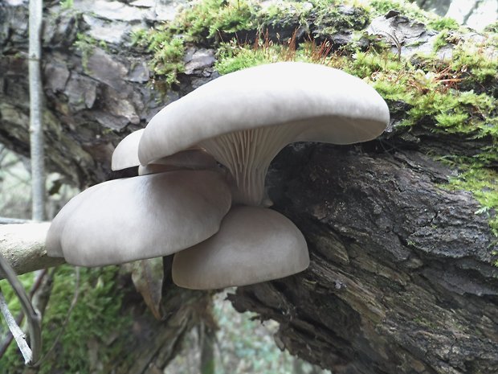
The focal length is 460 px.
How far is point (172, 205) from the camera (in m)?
0.181
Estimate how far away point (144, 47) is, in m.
0.280
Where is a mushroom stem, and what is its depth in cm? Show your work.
Pixel: (249, 158)
Opposite edges: (232, 201), (265, 127)
Size in the image = √((265 - 232)² + (201 - 127)²) = 81 px
Physical size ≈ 3.5 cm
Depth = focal length × physical size / size in the image = 460 × 3.5 / 81 = 19.9 cm
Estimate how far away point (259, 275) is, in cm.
18.3
